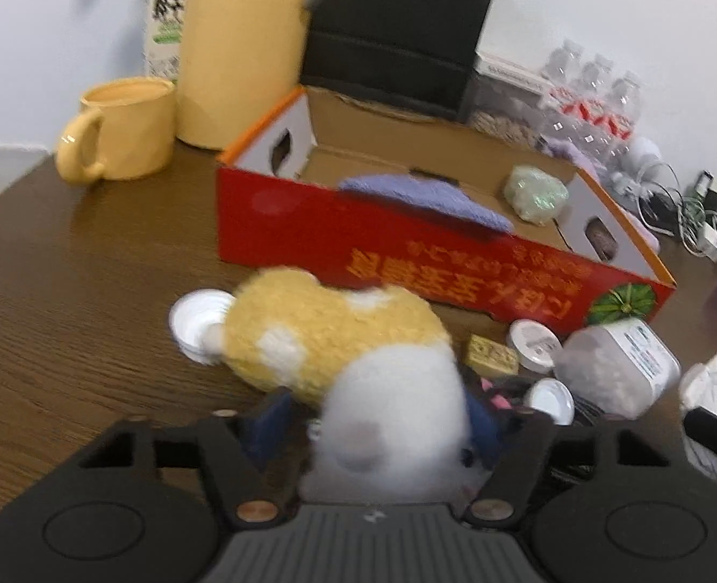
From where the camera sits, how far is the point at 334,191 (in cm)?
21.4

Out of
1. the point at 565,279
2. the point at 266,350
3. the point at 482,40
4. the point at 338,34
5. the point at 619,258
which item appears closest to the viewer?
the point at 266,350

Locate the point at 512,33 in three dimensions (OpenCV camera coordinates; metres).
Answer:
(0.236, -0.407, 0.500)

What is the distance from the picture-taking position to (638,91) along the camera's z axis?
48.9 cm

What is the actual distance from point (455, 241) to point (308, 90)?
0.876ft

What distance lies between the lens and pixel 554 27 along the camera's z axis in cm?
47.9

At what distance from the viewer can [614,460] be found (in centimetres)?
6.8

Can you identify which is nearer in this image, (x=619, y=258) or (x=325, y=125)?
(x=619, y=258)

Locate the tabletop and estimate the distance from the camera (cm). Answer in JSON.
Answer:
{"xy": [83, 270], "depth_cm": 22.5}

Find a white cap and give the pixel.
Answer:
(198, 324)

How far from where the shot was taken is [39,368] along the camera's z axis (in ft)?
0.54

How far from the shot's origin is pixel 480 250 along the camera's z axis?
0.23m

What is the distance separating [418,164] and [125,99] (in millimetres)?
328

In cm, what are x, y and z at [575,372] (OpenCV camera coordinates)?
(13.2, 5.0, 21.7)

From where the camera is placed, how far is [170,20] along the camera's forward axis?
0.37 meters

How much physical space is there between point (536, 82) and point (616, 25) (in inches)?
10.95

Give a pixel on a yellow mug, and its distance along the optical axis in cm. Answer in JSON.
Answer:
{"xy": [120, 130], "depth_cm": 28.5}

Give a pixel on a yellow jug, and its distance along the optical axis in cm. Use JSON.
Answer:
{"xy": [241, 38], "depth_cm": 31.8}

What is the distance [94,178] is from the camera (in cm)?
29.1

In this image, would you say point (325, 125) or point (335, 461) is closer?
point (335, 461)

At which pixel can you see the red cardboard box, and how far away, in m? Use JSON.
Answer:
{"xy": [378, 254], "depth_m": 0.239}

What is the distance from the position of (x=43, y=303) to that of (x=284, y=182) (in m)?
0.17
